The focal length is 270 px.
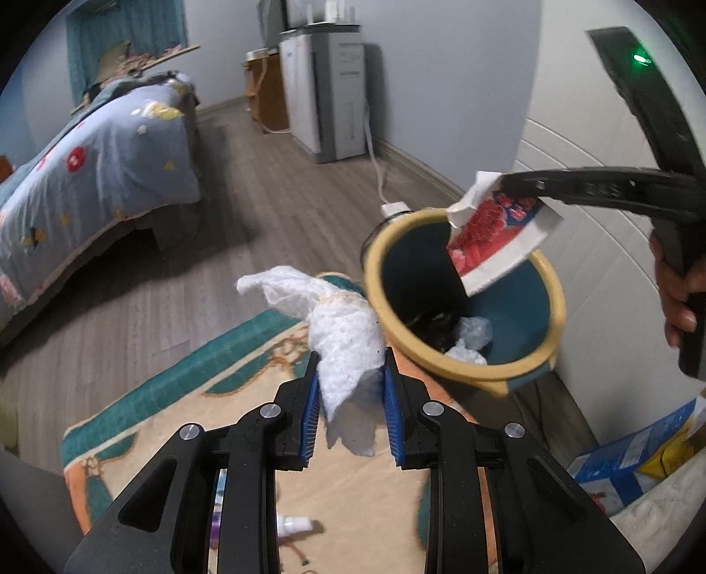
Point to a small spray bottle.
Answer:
(296, 526)

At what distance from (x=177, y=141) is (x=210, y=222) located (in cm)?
35.1

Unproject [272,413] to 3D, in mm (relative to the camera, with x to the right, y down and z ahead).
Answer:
(-25, 37, 74)

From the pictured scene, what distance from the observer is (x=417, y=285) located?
0.44 m

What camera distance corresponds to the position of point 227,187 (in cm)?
96.7

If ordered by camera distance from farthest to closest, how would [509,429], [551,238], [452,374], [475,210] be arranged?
[551,238] → [452,374] → [475,210] → [509,429]

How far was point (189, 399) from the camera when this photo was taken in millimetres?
233

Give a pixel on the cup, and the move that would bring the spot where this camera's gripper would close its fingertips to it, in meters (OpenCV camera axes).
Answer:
(499, 239), offset (0.112, -0.075, 0.055)

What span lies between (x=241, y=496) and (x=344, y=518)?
0.655 ft

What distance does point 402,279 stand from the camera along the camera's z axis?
0.40 metres

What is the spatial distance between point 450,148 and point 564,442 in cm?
84.5

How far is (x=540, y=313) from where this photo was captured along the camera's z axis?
304mm

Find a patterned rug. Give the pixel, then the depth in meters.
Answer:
(185, 384), 0.239 meters

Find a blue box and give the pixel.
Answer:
(636,451)

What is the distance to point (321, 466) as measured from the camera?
0.20m

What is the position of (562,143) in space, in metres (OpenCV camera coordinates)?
(0.338, -0.240, 0.294)

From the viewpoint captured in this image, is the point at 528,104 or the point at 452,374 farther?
the point at 528,104

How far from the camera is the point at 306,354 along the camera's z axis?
263 millimetres

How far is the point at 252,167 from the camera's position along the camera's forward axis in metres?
1.07

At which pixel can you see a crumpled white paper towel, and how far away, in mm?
(340, 327), 112 mm

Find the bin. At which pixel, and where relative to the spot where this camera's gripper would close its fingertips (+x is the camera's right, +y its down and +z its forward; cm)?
[552, 305], offset (24.9, -1.8, 14.5)

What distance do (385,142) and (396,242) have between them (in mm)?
866

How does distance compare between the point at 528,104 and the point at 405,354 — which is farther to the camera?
the point at 528,104
